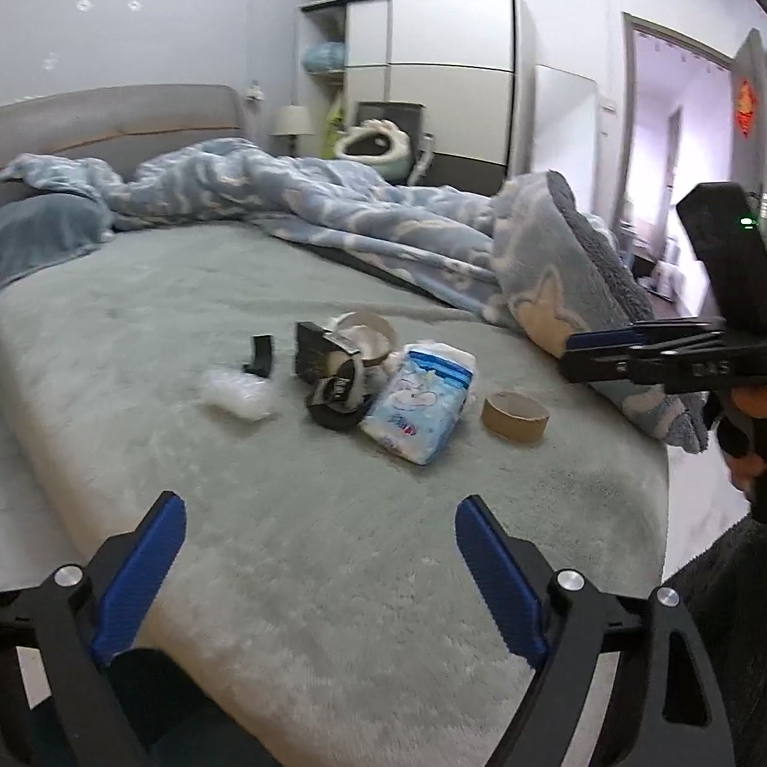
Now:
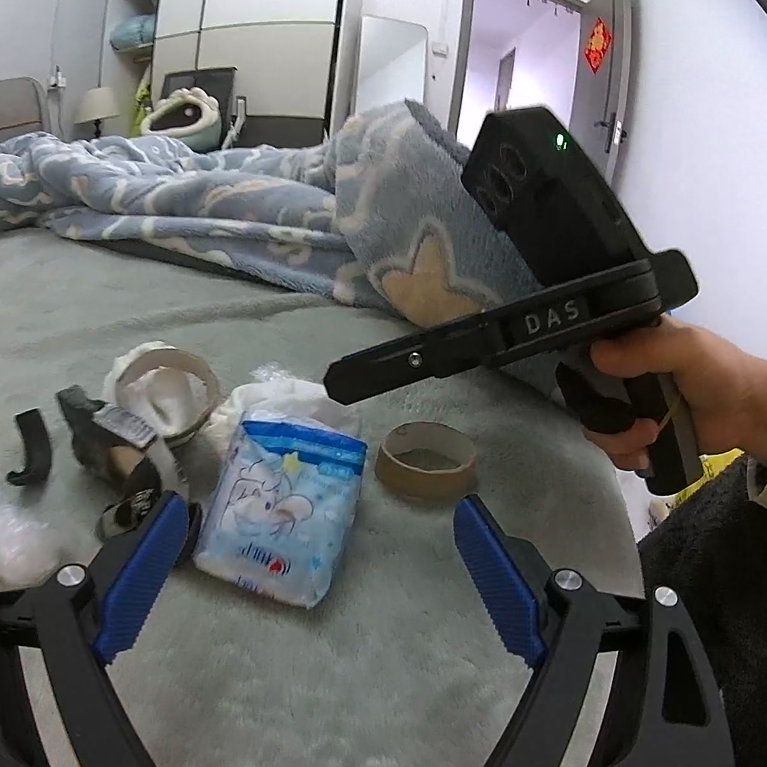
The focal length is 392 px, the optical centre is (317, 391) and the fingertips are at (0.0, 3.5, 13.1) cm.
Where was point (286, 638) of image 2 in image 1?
[399, 478]
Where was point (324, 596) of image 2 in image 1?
[429, 462]
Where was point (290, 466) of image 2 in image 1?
[429, 377]
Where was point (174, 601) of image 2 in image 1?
[339, 445]
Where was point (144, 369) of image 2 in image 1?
[352, 324]
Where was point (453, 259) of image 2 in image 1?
[561, 295]
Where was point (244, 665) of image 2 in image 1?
[370, 483]
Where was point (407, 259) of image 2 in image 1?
[534, 294]
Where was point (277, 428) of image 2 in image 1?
[427, 357]
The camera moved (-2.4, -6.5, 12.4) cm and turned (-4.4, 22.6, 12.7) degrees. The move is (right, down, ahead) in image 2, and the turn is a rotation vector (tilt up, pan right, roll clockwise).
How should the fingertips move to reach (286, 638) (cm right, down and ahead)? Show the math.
In image 1: (399, 478)
Lens distortion: too large to triangulate
Depth by eye ≈ 13.7 cm
Right of the camera ≈ -1.3 cm
Down from the camera ≈ 10.1 cm
Offset = (right, down, depth) − fingertips = (-1.3, 10.1, 13.7) − (0.0, 3.5, 13.1) = (-1.3, 6.6, 0.6) cm
Is that point where the fingertips would close? no
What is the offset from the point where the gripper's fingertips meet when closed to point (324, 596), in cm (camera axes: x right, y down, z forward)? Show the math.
In image 1: (429, 462)
Lens distortion: too large to triangulate
Depth by eye ≈ 14.1 cm
Right of the camera ≈ 0.3 cm
Down from the camera ≈ 8.1 cm
Offset = (right, down, depth) − fingertips = (0.3, 8.1, 14.1) − (0.0, 3.5, 13.1) = (0.3, 4.6, 1.0) cm
Is that point where the fingertips would close? no
